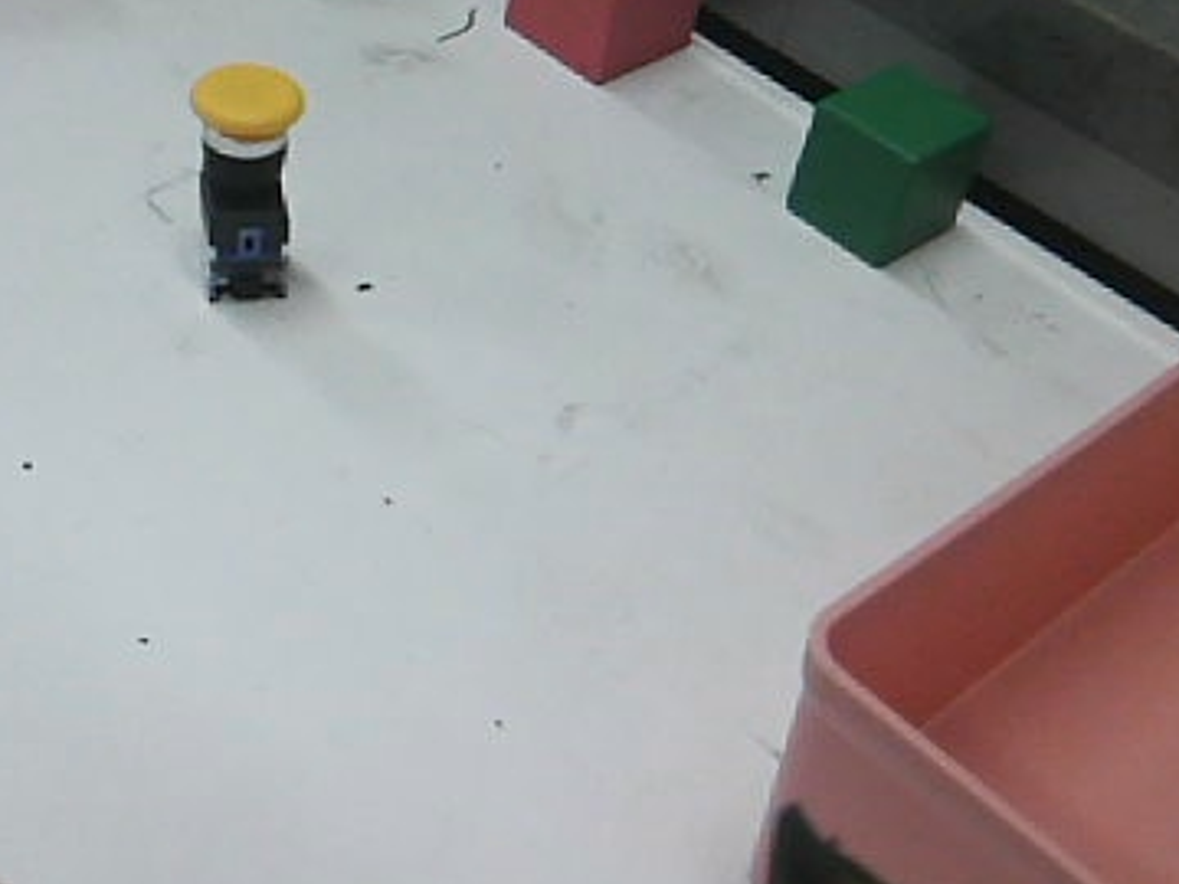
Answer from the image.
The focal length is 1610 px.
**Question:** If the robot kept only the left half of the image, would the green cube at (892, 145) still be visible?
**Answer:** No

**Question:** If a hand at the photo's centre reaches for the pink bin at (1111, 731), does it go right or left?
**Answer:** Right

